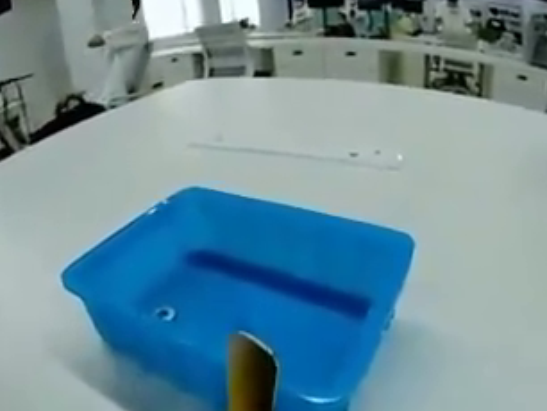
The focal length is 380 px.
Distance of the tweezers at (249,404) from the lens, in mm? 74 mm
So how far away from us is the container at (149,340) in this picture, in mm? 167 mm
Which object, the point at (142,195) or the point at (285,70), has more distance to the camera? The point at (285,70)
Is the point at (42,297) farther from the camera than the point at (90,236), or is it the other way around? The point at (90,236)
Which one's further back, the point at (18,360) or the point at (285,83)? The point at (285,83)
Where along the depth axis is the point at (379,13), counting from the camera, in mm? 4692 mm
